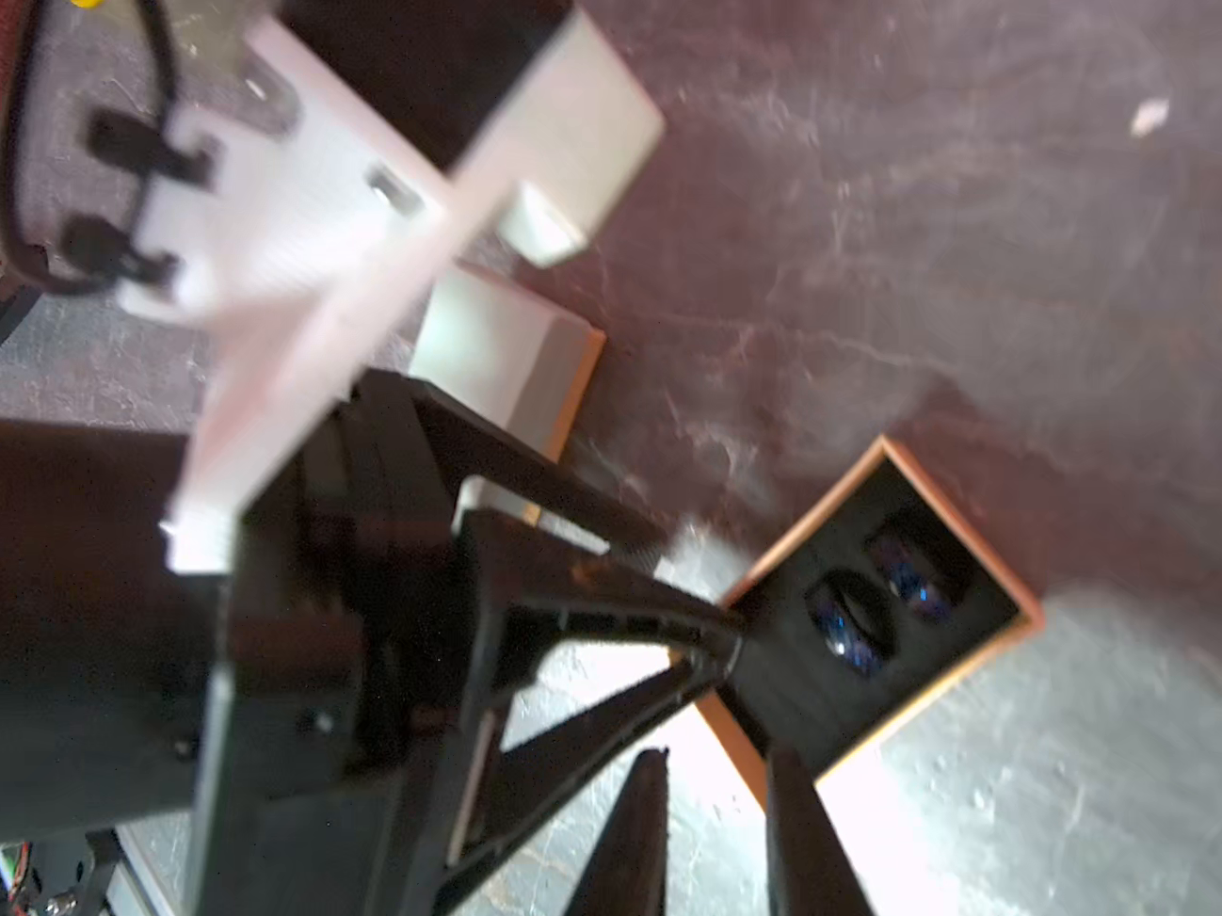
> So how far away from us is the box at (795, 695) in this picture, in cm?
15.7 cm
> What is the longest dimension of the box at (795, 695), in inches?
3.1 in
